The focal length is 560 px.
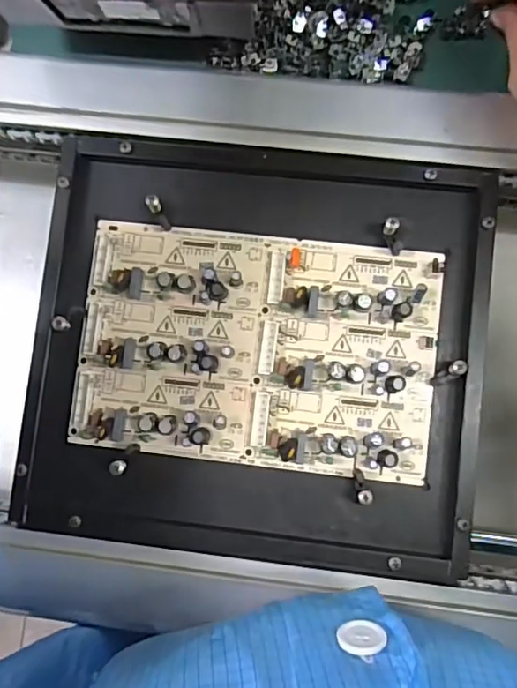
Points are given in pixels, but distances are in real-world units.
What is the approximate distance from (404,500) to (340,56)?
0.873ft

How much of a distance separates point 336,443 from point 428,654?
11.8cm

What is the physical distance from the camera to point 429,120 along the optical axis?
0.329 meters

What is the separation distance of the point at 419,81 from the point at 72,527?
0.334m

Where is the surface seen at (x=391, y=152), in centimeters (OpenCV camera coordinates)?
(7.9, -11.4, 33.1)

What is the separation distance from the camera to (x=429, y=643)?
22.9 cm

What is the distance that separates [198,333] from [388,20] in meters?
0.220

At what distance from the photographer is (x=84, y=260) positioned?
0.340 meters

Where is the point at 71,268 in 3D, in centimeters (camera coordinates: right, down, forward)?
(-11.3, -4.5, 33.6)

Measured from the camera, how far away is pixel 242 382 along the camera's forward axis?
33.0cm

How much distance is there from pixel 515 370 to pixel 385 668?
290 mm

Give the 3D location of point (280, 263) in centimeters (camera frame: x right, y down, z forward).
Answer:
(1.3, -4.8, 32.8)

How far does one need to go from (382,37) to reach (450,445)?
24.6 cm

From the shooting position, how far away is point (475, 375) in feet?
1.029

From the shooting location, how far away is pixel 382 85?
1.101 ft

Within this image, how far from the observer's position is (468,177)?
0.319 metres

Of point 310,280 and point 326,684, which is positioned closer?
point 326,684

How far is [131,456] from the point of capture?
328 mm

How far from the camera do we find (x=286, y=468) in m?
0.324

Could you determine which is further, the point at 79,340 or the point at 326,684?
the point at 79,340
